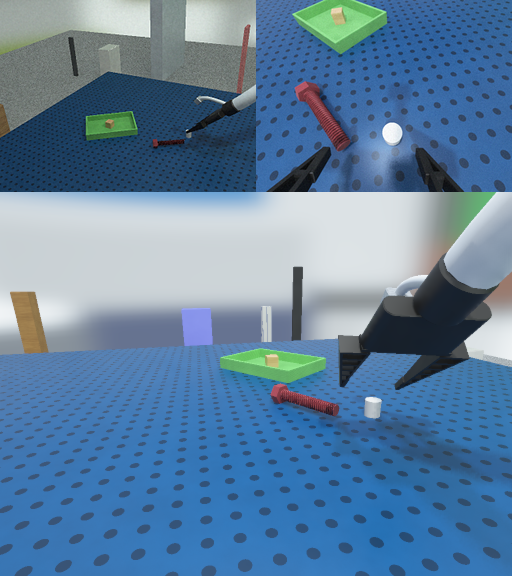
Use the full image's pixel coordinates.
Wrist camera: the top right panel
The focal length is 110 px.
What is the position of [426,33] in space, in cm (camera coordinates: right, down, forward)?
(10.5, -15.4, 27.7)

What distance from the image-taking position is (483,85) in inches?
7.58

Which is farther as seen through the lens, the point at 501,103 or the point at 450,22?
the point at 450,22

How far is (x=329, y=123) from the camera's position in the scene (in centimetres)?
15.3

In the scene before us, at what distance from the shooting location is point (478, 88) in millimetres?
190

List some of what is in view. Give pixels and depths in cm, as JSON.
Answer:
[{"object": "cap", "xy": [392, 133], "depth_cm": 13.7}, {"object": "bolt", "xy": [322, 114], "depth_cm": 16.0}, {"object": "cube", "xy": [338, 16], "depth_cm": 30.5}, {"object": "tray", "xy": [353, 21], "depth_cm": 32.5}]

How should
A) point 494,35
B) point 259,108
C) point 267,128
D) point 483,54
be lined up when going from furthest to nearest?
point 494,35, point 483,54, point 259,108, point 267,128

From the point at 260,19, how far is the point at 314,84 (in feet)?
1.403

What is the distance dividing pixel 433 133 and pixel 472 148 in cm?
4.9

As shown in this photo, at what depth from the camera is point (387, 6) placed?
1.192 ft

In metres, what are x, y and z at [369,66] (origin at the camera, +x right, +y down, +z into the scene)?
(-0.030, -0.062, 0.234)

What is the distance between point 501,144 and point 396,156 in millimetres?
138

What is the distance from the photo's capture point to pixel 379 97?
0.640 feet

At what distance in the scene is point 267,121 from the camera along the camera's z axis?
7.34 inches

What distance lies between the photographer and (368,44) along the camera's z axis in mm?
271

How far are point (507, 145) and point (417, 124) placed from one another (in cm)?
11.4

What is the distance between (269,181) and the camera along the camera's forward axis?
14.4 cm

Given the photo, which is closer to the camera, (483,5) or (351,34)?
(351,34)
